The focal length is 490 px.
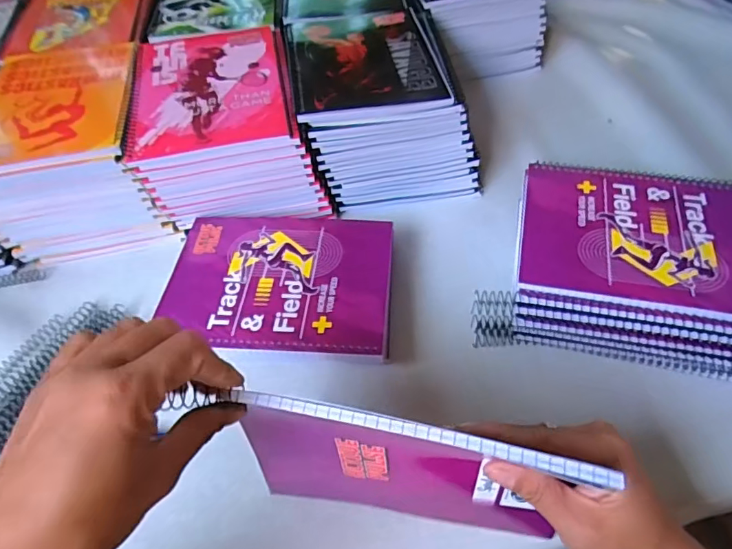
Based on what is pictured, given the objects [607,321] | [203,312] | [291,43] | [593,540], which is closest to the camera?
[593,540]

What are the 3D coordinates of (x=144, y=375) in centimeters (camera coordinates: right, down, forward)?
(-9.1, 4.2, 20.2)

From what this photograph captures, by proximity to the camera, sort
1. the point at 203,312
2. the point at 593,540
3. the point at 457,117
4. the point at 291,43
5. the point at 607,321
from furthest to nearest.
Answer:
the point at 291,43
the point at 457,117
the point at 203,312
the point at 607,321
the point at 593,540

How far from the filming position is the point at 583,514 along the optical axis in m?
0.247

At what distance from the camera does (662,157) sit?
540mm

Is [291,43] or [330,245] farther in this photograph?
[291,43]

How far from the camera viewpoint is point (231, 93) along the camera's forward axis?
486 mm

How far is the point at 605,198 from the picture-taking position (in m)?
0.428

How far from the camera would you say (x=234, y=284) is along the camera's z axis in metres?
0.435

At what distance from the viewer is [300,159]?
469 millimetres

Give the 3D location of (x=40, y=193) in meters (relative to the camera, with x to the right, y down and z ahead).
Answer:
(-0.309, -0.077, 0.468)

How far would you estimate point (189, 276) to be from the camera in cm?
44.7

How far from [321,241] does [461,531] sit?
0.861ft

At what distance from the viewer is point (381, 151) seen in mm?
493

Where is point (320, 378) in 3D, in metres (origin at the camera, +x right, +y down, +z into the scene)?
(-0.038, 0.088, 0.418)

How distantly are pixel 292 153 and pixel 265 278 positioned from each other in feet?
0.396

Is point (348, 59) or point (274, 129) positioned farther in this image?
point (348, 59)

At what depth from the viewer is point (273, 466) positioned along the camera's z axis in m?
0.349

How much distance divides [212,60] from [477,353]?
1.324 feet

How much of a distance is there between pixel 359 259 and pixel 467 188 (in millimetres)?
165

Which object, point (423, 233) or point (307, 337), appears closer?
point (307, 337)

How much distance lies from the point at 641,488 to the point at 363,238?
11.42 inches

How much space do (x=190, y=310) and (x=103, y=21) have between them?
1.392 feet
